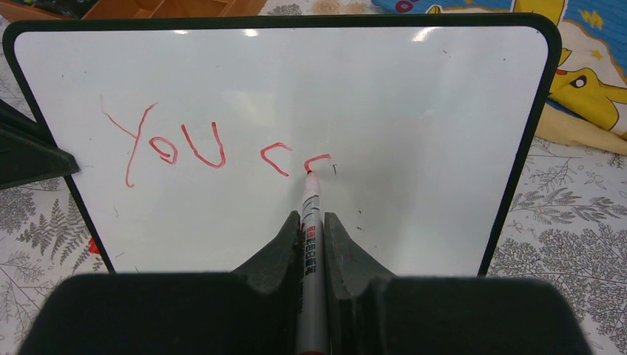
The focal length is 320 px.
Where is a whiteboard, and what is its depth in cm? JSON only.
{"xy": [404, 99], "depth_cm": 17.2}
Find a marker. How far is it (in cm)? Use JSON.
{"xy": [312, 330], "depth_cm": 7.8}
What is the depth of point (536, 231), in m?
0.30
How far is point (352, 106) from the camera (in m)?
0.18
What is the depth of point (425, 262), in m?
0.23
